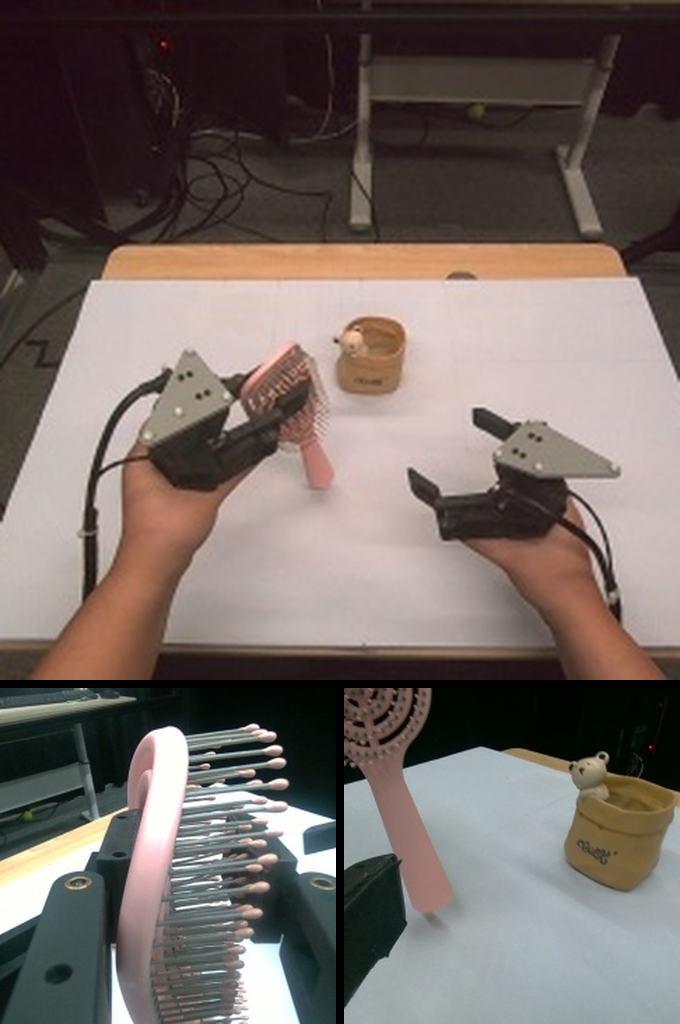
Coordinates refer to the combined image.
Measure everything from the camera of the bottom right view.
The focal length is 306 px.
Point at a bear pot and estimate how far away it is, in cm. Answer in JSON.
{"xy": [617, 831], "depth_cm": 23.4}
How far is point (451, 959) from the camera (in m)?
0.21
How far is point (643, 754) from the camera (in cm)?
190.1
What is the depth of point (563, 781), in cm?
47.5
